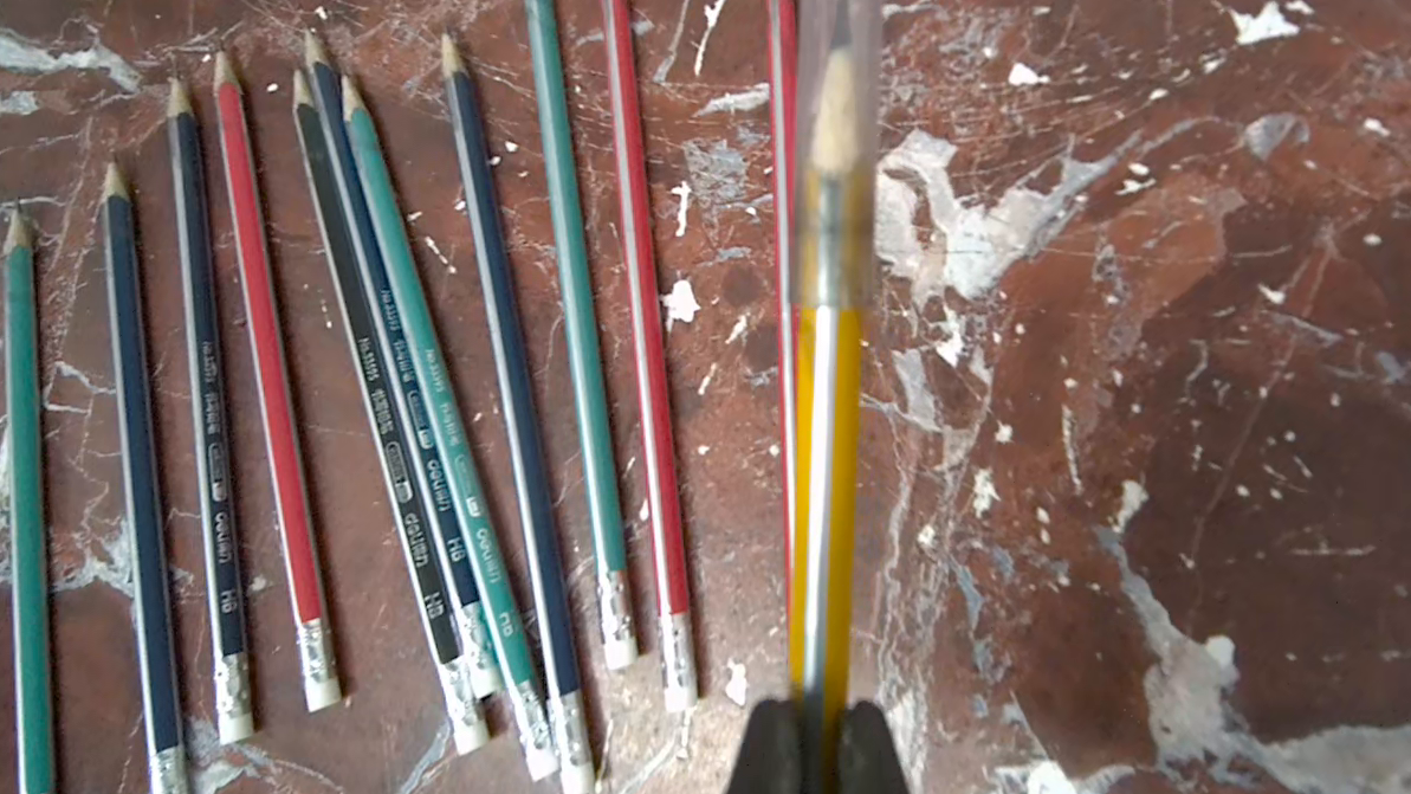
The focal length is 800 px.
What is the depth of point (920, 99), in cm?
18.8
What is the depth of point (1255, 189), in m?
0.166
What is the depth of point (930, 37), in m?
0.190
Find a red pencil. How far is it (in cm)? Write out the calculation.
Position in the image: (271, 375)
Edge pixels: (219, 57), (325, 707)
Size in pixels = √((325 - 219)² + (707 - 57)²) = 659 px
Actual size ≈ 17.8 cm
Distance = focal length × actual size / size in pixels = 800 × 17.8 / 659 = 21.6 cm
